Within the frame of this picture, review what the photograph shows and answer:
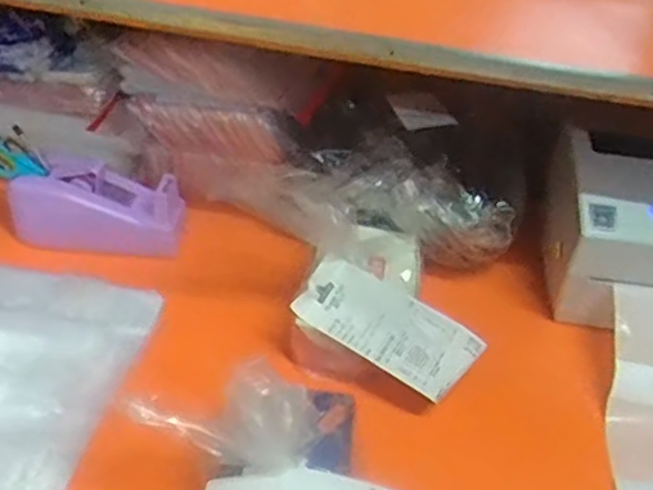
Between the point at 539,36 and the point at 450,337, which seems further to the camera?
the point at 539,36

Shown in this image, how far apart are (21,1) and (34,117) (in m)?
0.222

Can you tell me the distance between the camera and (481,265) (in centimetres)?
85.9

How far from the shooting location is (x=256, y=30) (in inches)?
26.93

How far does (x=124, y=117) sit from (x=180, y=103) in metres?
0.081

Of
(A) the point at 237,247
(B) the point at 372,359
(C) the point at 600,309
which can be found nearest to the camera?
(B) the point at 372,359

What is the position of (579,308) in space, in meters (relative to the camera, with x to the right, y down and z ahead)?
(0.287, 0.071, 0.809)

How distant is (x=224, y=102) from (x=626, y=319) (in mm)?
518

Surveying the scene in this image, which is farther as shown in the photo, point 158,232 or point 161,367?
point 158,232

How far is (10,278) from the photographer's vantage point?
0.815 metres

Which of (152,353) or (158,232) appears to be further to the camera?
(158,232)

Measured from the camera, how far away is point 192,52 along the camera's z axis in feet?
2.754

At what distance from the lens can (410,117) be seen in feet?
2.990

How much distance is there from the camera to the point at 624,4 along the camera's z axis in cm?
75.8

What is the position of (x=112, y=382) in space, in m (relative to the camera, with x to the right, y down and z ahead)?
(-0.217, 0.139, 0.740)

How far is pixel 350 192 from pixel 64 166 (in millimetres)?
346

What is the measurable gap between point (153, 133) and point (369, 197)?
0.291 metres

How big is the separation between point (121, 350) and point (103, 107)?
0.336 meters

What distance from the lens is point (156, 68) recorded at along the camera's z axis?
86.5 cm

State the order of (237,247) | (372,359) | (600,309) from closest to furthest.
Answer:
(372,359) → (600,309) → (237,247)

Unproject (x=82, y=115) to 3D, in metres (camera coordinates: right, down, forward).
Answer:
(-0.308, -0.164, 0.924)

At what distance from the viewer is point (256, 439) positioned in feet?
1.897

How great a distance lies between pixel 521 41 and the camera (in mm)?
1044
